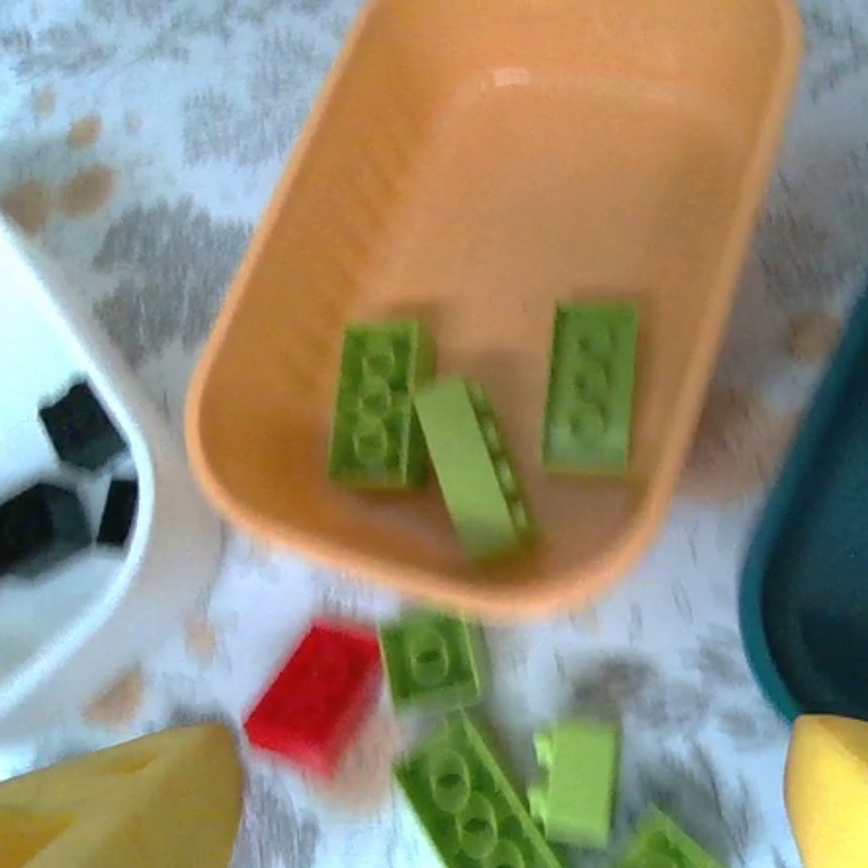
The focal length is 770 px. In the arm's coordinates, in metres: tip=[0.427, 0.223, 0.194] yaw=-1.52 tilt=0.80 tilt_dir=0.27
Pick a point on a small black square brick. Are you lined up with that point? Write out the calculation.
Small black square brick: at (32, 532)
Spot straight below the gripper: (617, 742)
Gap right in the picture ~ -0.226 m
Gap up in the picture ~ 0.081 m
Picture right, in the arm's axes = (cos(yaw), sin(yaw)) = (cos(-1.52), sin(-1.52)) = (0.051, -0.999)
Picture up, in the arm's axes = (-sin(yaw), cos(yaw)) = (0.999, 0.051)
Move = gap right * picture right + gap up * picture up = -0.226 * (0.051, -0.999) + 0.081 * (0.999, 0.051) = (0.069, 0.230) m
Target = tip + move = (0.427, 0.223) + (0.069, 0.230) = (0.496, 0.453) m
Length of the move = sqrt(0.069**2 + 0.230**2) = 0.240 m
Lined up (within 0.02 m)? 0.240 >= 0.02, so no
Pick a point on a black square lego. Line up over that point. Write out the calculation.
Black square lego: at (83, 434)
Spot straight below the gripper: (617, 742)
Gap right in the picture ~ -0.211 m
Gap up in the picture ~ 0.122 m
Picture right, in the arm's axes = (cos(yaw), sin(yaw)) = (cos(-1.52), sin(-1.52)) = (0.051, -0.999)
Picture up, in the arm's axes = (-sin(yaw), cos(yaw)) = (0.999, 0.051)
Move = gap right * picture right + gap up * picture up = -0.211 * (0.051, -0.999) + 0.122 * (0.999, 0.051) = (0.111, 0.217) m
Target = tip + move = (0.427, 0.223) + (0.111, 0.217) = (0.538, 0.440) m
Length of the move = sqrt(0.111**2 + 0.217**2) = 0.244 m
Lined up already (within 0.02 m)? 0.244 >= 0.02, so no
